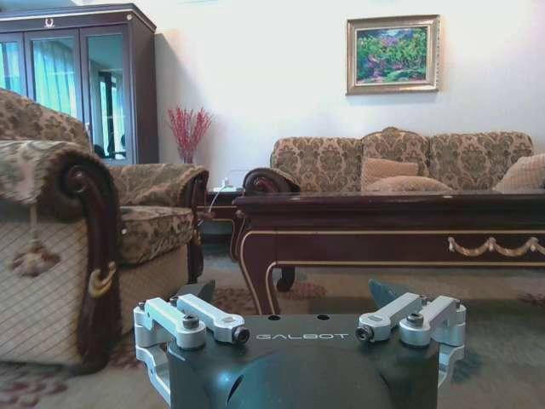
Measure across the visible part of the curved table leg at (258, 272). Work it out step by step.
Actual size ≈ 8.8 cm
Edges: (243, 274), (271, 272)
Size in the image = sqrt((271 - 243)^2 + (274 - 272)^2) = 28 px
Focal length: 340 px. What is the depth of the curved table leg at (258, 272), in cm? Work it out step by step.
Distance from the camera = focal length * actual size / size in the image = 340 * 8.8 / 28 = 106.9 cm
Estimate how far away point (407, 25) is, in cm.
295.1
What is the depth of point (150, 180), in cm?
174.1
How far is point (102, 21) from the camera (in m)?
2.829
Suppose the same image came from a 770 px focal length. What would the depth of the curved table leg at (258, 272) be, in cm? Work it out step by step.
Distance from the camera = focal length * actual size / size in the image = 770 * 8.8 / 28 = 242.0 cm
